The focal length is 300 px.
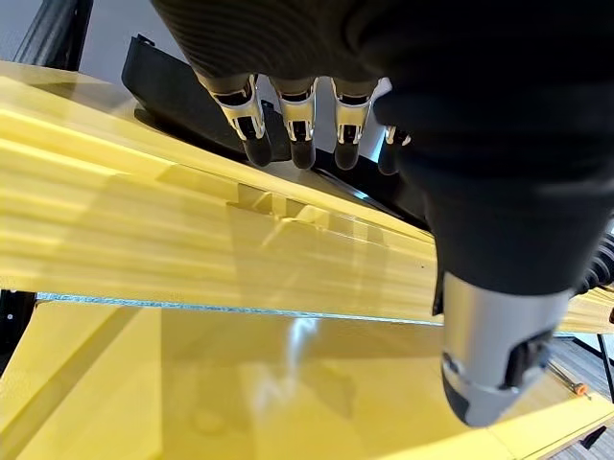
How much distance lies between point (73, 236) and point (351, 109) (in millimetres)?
133

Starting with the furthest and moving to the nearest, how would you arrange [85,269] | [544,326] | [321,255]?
1. [321,255]
2. [85,269]
3. [544,326]

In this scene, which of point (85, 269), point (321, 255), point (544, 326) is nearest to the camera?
point (544, 326)

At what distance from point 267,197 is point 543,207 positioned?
0.077m

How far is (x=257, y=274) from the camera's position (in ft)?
0.368

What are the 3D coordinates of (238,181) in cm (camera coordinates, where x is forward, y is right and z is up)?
(9.7, -2.4, 2.1)

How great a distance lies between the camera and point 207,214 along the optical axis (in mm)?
96

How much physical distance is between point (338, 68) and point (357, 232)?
6.6 cm

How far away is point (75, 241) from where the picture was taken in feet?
0.269

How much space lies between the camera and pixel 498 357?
0.218ft

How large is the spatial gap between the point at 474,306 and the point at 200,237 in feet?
0.263

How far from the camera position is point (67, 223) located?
8.0 centimetres

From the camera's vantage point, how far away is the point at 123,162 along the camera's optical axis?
81 millimetres

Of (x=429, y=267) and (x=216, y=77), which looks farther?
(x=429, y=267)

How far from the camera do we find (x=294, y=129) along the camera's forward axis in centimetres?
17.7

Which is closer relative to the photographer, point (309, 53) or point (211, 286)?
point (309, 53)

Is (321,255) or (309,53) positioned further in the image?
(321,255)

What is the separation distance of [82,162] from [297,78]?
0.060m

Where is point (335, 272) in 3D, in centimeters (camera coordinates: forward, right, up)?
(12.9, 0.9, -1.1)

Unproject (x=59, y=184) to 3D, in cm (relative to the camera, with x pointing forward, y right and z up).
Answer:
(7.6, -6.4, 1.6)

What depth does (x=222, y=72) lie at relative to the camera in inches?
3.33

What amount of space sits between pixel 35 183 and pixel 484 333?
111mm

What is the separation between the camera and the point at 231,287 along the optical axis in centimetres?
10.9
